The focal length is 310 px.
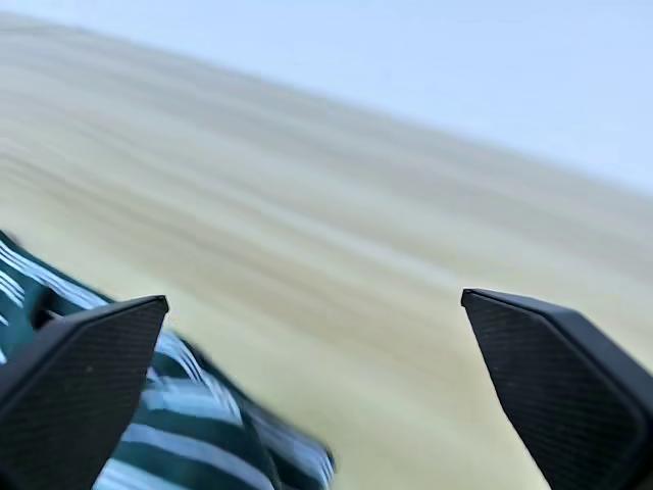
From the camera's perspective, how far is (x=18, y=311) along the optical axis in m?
0.198

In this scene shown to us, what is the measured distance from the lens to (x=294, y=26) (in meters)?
0.519

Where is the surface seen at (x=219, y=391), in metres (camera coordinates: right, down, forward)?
(-0.062, 0.076, 0.184)

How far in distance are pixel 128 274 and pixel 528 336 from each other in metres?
0.256

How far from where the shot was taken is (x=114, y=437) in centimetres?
7.1

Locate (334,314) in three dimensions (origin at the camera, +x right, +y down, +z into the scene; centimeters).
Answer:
(0.7, 4.0, 23.9)

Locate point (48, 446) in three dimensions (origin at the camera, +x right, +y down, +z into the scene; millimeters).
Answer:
(-48, 32, 53)

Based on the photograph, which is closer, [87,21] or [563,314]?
[563,314]

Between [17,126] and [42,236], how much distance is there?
239 mm

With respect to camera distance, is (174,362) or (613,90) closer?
(174,362)

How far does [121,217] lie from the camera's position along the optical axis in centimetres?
28.1

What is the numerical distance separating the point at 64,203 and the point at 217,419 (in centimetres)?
25.2

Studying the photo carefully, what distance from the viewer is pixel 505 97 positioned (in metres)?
0.461

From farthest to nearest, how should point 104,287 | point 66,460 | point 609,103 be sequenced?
1. point 609,103
2. point 104,287
3. point 66,460

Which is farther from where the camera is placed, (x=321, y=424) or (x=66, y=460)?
(x=321, y=424)

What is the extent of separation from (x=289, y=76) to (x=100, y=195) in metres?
0.407

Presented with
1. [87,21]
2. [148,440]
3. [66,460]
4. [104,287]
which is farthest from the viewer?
[87,21]

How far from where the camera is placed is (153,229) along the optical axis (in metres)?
0.277

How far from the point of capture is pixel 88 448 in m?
0.062

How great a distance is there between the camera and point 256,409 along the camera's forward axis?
0.180m

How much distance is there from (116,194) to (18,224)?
79mm

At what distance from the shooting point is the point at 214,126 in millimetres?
470
